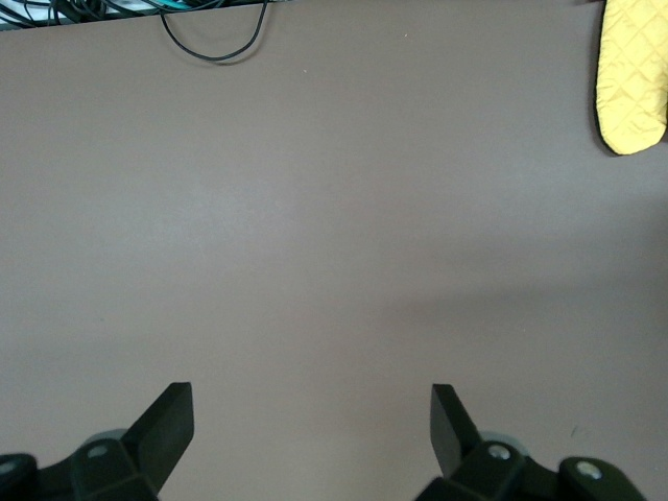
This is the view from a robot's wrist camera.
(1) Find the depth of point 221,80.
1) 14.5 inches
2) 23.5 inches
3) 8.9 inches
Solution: 2
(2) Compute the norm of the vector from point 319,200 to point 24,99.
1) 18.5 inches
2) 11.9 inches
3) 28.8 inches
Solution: 1
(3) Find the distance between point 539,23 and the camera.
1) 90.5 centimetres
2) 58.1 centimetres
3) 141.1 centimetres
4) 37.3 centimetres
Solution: 2
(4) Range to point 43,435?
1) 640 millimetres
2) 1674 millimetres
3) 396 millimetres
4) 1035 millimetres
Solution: 1
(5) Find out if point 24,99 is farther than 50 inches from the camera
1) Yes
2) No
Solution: 2
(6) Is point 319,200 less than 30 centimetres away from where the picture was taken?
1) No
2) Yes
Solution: 1
